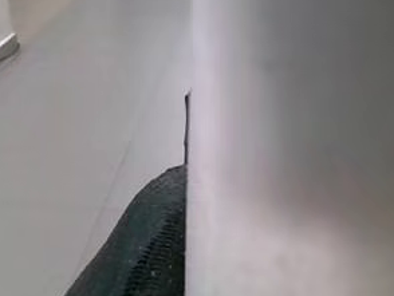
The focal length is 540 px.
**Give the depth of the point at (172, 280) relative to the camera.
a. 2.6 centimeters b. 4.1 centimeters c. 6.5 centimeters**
c

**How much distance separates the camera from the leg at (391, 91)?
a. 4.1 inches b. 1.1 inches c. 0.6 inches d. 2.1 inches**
d

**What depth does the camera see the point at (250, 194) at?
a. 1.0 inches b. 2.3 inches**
b

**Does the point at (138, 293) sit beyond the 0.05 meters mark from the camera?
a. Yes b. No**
a

